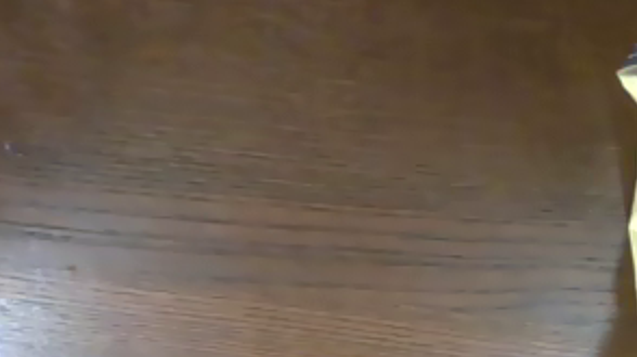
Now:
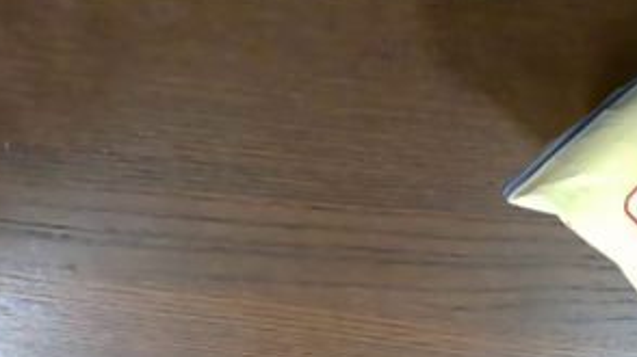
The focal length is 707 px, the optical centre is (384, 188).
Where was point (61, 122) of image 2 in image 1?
[60, 123]
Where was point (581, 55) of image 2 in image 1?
[581, 56]
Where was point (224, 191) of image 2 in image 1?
[223, 192]
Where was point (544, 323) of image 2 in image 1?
[544, 324]
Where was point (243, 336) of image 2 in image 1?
[243, 337]
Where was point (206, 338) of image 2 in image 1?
[206, 339]
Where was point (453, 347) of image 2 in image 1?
[453, 348]
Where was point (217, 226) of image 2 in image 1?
[217, 227]
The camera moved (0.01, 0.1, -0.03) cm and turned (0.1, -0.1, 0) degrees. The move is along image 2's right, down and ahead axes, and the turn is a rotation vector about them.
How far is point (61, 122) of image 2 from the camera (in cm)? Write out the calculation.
In image 1: (60, 123)
Lens distortion: small
Without the rotation = (60, 123) rotated by (-0.1, 0.1, 0) degrees = (62, 124)
Shift in y = 124 - 122 = 2 px, too small to triangulate
Depth by eye: about 21.9 cm
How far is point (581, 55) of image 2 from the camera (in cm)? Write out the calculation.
In image 1: (581, 56)
Lens distortion: small
Without the rotation = (581, 56) rotated by (-0.1, 0.1, 0) degrees = (582, 57)
Shift in y = 57 - 55 = 2 px, too small to triangulate
Depth by eye: about 20.6 cm
